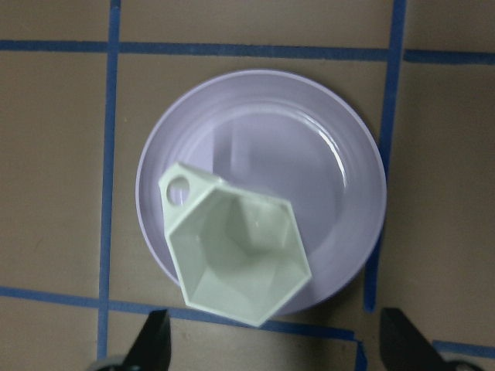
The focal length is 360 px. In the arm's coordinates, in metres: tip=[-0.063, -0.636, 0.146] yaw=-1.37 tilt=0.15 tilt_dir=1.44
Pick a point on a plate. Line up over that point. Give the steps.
Plate: pixel (271, 131)
Where the gripper would land: (287, 246)
Error right in the image ≈ -0.013 m
Error up in the image ≈ 0.096 m
Image right, in the arm's axes = (cos(yaw), sin(yaw)) = (cos(-1.37), sin(-1.37)) = (0.199, -0.980)
Image up, in the arm's axes = (-sin(yaw), cos(yaw)) = (0.980, 0.199)
Move = error right * image right + error up * image up = -0.013 * (0.199, -0.980) + 0.096 * (0.980, 0.199) = (0.091, 0.032) m
New position = tip + move = (-0.063, -0.636) + (0.091, 0.032) = (0.028, -0.604) m
Distance to move = sqrt(0.091^2 + 0.032^2) = 0.096 m
Lined up to begin with (within 0.02 m)? 0.096 >= 0.02, so no
